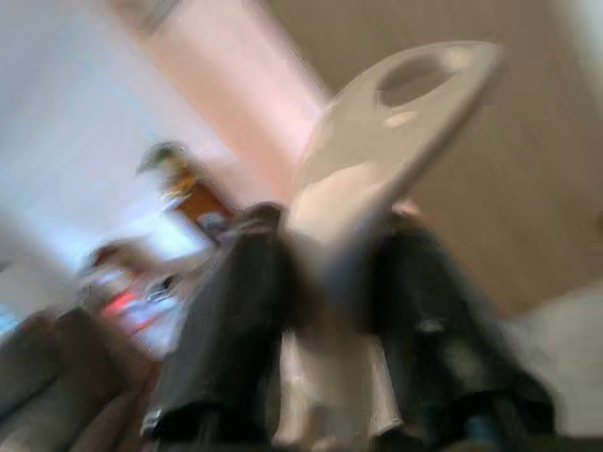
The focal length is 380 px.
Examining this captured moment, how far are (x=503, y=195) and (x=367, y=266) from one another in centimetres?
95.4

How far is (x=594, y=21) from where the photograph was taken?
0.764m

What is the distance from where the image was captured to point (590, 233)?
916 mm

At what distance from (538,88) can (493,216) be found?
0.302m

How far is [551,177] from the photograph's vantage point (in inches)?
33.93

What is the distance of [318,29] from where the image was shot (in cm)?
81.3

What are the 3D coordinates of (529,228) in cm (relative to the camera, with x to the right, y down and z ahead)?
(56.6, 2.1, 93.2)

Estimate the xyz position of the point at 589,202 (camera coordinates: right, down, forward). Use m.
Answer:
(0.672, -0.040, 0.879)

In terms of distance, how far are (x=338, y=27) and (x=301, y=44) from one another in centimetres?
8.8

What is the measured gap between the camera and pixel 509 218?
92.7cm

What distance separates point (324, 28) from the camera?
2.662 feet

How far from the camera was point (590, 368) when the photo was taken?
2.830 feet

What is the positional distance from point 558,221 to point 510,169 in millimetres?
192

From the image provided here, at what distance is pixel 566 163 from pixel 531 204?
4.53 inches

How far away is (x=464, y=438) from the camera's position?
7.4cm

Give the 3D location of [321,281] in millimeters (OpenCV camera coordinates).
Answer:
(4, 12, 73)

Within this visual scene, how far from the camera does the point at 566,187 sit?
34.16 inches

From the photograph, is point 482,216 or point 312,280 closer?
point 312,280

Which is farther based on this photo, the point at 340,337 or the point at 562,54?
the point at 562,54

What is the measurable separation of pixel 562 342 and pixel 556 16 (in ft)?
2.504
